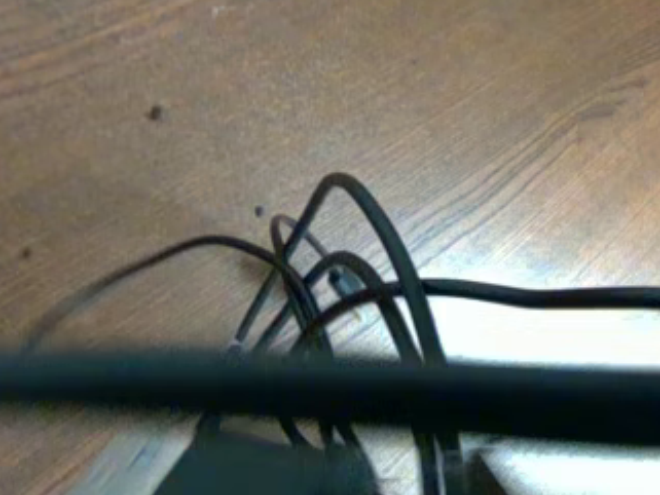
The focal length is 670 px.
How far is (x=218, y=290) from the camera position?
1.034 feet

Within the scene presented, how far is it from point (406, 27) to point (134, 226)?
190 mm

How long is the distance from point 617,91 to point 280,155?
0.28 meters

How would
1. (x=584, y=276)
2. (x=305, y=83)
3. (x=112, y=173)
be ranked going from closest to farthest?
(x=112, y=173), (x=305, y=83), (x=584, y=276)

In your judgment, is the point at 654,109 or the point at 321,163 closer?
the point at 321,163

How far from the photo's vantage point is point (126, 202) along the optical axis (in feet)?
0.98

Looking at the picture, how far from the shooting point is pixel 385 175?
0.36 meters

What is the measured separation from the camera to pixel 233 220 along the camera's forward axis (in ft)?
1.05

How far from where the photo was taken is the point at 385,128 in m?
0.37

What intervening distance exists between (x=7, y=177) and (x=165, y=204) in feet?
0.20

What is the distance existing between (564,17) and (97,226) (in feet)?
1.10

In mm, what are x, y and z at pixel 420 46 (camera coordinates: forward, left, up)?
(383, -53, 117)

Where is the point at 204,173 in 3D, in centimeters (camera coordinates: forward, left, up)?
(31.7, 5.6, 3.4)

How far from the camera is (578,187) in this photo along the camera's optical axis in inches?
17.23

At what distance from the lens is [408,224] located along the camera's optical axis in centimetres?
36.8

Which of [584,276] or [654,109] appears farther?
[654,109]

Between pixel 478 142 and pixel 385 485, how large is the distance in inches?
8.03

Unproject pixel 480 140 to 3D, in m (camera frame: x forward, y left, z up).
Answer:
(0.399, -0.092, 0.065)

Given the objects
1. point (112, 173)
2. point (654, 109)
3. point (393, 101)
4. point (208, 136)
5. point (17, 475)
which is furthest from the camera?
point (654, 109)

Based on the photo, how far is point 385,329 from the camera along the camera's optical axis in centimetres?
35.5

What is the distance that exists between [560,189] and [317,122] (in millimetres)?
180

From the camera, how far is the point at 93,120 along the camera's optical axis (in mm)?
297
